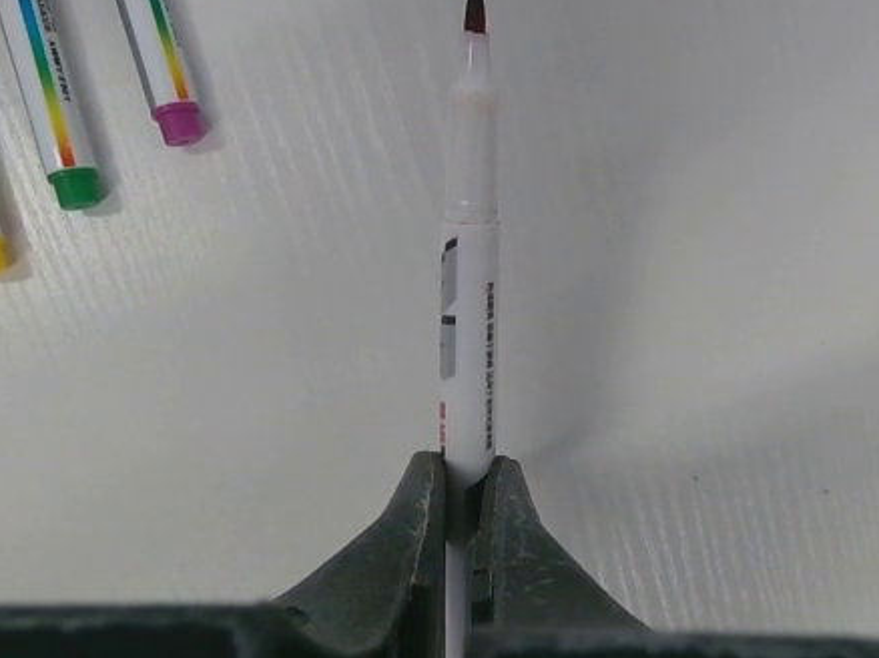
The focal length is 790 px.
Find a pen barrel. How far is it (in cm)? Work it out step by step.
Pixel: (31, 27)
Edge pixels: (7, 40), (57, 25)
Apparent size = √((57 - 7)² + (40 - 25)²) = 52 px
Actual size ≈ 1.1 cm
Depth = focal length × actual size / apparent size = 790 × 1.1 / 52 = 16.7 cm
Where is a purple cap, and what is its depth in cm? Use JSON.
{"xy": [181, 125], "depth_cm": 17.7}
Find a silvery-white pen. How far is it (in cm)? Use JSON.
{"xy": [466, 332], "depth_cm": 13.4}
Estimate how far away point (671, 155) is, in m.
0.197
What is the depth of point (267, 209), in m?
0.187
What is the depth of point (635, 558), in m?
0.206
